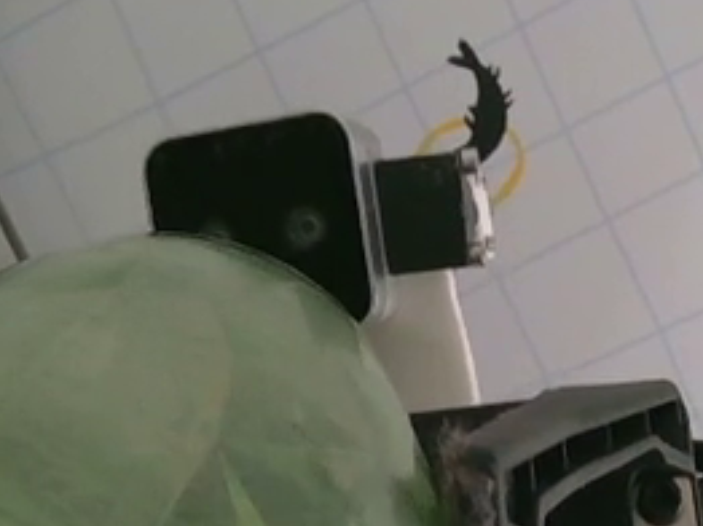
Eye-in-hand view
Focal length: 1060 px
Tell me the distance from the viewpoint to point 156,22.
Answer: About 759 mm.
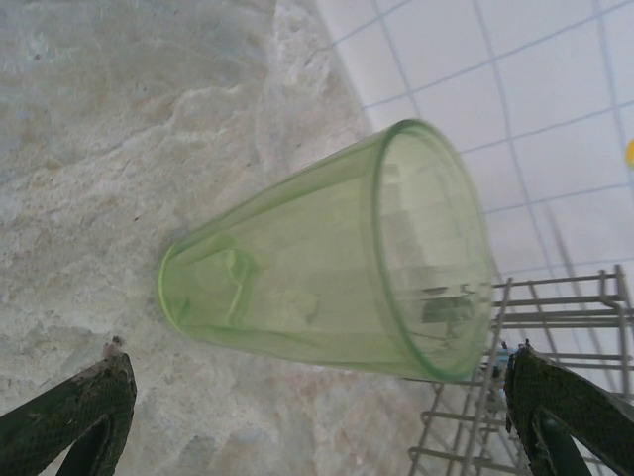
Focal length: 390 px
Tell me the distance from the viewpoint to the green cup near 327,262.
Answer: About 104 mm.
